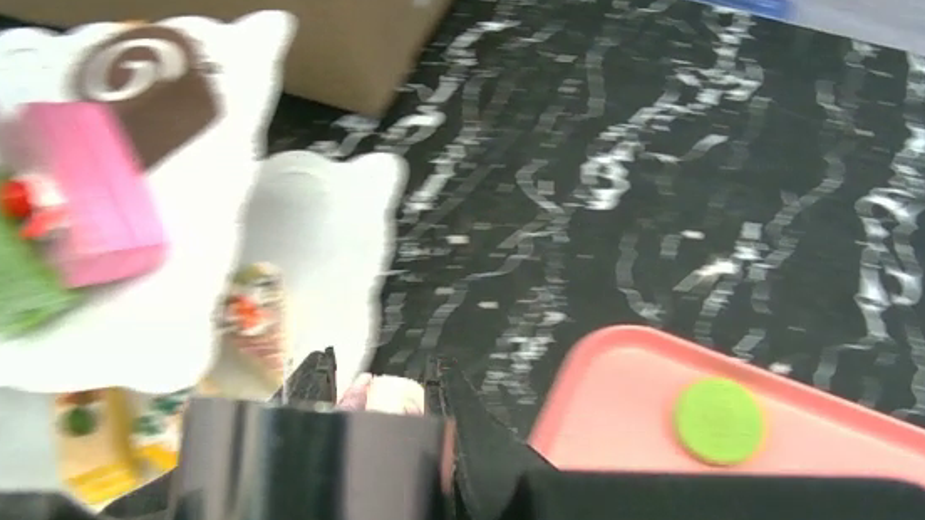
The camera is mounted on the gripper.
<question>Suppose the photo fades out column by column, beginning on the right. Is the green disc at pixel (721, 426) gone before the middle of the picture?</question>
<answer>Yes.</answer>
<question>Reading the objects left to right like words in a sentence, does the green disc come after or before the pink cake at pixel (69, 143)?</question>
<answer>After.</answer>
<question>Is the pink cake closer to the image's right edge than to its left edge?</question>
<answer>No.</answer>
